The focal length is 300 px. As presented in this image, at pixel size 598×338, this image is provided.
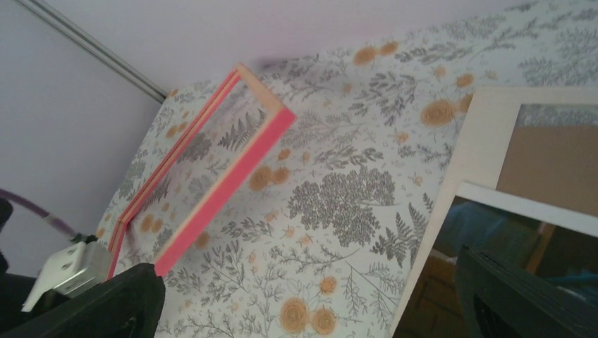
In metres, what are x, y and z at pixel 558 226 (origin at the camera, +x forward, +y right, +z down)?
(0.263, 0.227, 0.048)

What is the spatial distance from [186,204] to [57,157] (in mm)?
387

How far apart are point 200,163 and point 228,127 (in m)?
0.09

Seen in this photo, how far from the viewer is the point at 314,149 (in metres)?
0.46

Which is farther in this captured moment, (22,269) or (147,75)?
(147,75)

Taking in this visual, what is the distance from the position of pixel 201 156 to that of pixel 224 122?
87 mm

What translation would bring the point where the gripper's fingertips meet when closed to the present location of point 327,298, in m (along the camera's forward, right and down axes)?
(0.252, 0.029, 0.112)

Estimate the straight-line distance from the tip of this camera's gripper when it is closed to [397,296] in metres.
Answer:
0.25

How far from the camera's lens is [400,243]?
332 mm

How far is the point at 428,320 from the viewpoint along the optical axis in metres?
0.28

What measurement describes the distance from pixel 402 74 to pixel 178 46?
1.643 feet

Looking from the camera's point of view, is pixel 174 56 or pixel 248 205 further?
pixel 174 56

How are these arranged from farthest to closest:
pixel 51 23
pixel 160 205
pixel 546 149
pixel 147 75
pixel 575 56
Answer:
pixel 147 75
pixel 51 23
pixel 160 205
pixel 575 56
pixel 546 149

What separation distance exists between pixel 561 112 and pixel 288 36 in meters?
0.42

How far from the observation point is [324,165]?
1.446 ft

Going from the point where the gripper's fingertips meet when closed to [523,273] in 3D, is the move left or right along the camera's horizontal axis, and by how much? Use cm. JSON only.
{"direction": "right", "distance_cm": 5.3}

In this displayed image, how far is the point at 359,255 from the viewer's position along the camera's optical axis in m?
0.35

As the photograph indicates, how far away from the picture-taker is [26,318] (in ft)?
0.96

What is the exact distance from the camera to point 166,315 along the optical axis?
0.47m

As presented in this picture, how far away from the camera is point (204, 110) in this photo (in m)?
0.65

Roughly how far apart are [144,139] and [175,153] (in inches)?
11.27

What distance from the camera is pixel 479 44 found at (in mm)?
393

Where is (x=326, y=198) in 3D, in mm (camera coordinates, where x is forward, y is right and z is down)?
(410, 36, 37)

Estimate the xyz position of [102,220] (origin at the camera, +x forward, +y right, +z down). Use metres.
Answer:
(0.724, -0.477, 0.118)

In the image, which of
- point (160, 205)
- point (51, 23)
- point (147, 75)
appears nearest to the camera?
point (160, 205)

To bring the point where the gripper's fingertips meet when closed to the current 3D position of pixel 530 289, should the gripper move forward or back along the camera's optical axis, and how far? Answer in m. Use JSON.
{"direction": "back", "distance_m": 0.030}

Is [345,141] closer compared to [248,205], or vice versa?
[345,141]
